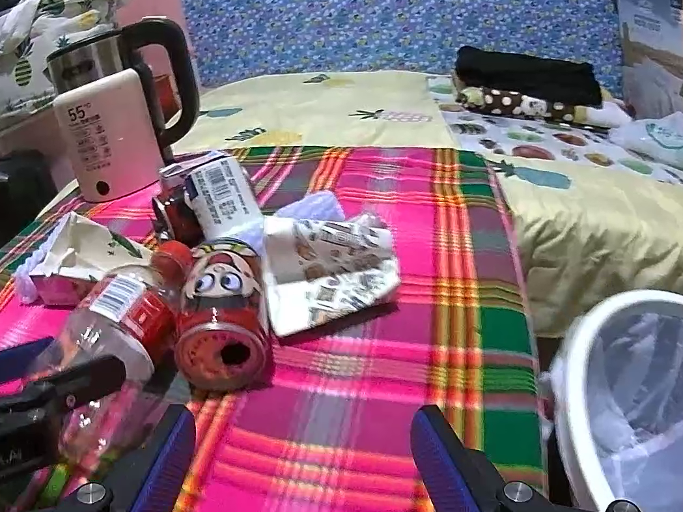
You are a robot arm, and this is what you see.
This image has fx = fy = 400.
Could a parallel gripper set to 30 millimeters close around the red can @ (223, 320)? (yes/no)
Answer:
No
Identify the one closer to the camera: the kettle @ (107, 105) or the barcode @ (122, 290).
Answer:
barcode
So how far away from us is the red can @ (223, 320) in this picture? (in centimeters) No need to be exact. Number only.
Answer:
19
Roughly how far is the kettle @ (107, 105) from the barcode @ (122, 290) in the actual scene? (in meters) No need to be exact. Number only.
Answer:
0.33
